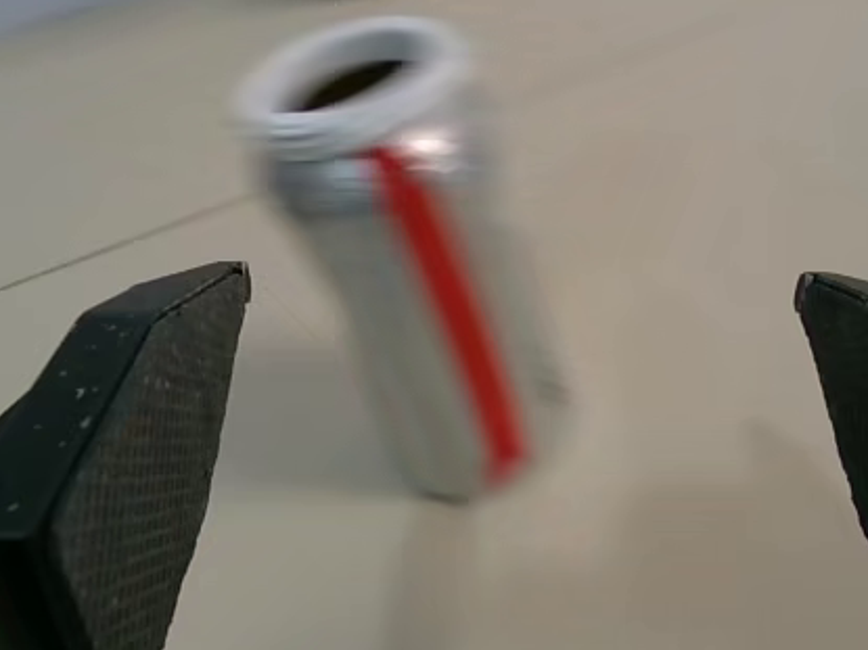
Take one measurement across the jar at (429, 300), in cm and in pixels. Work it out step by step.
True size ≈ 10.9 cm
Edges: (331, 28), (497, 488)
Apparent size = √((497 - 331)² + (488 - 28)²) = 489 px
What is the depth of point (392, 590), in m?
0.175
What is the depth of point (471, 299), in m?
0.163
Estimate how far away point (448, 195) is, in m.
0.152
